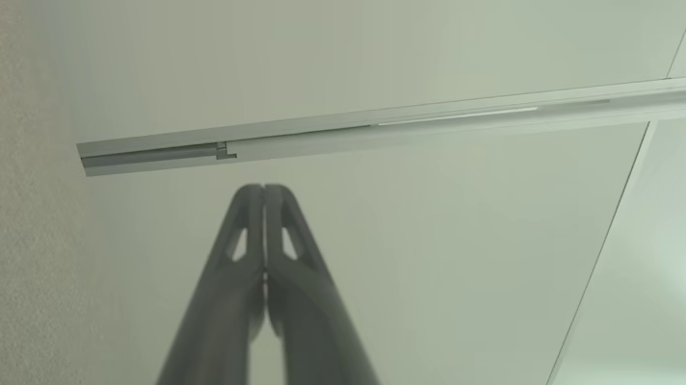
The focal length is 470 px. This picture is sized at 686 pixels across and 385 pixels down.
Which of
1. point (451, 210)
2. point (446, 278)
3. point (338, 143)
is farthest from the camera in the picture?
point (446, 278)

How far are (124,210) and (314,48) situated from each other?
1.331ft

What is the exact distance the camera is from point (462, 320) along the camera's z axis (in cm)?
102.7

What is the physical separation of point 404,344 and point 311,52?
65.3 centimetres

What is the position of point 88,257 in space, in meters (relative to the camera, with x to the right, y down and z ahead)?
(-0.211, 0.055, 0.371)

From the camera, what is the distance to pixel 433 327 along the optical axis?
1018 mm

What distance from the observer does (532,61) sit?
2.375 ft

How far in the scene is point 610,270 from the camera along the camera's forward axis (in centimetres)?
102.6

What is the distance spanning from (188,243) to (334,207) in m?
0.274

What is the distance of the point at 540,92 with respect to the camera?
2.465 ft

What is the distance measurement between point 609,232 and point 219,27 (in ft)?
2.614

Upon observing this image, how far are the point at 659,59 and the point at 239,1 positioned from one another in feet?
2.087

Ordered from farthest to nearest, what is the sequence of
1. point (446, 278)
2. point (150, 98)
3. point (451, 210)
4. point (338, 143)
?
point (446, 278), point (451, 210), point (338, 143), point (150, 98)

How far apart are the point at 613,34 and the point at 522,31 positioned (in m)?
0.140

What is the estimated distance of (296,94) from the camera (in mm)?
692

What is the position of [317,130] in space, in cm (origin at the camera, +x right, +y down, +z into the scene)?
(-4.0, -9.8, 74.4)

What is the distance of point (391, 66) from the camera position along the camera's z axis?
697mm

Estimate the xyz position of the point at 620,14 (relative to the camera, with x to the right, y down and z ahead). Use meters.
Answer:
(0.392, -0.254, 0.709)

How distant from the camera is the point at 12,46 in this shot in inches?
10.64

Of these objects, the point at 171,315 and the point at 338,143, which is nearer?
the point at 338,143

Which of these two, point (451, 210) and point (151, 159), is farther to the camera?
point (451, 210)

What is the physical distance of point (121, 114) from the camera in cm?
66.1
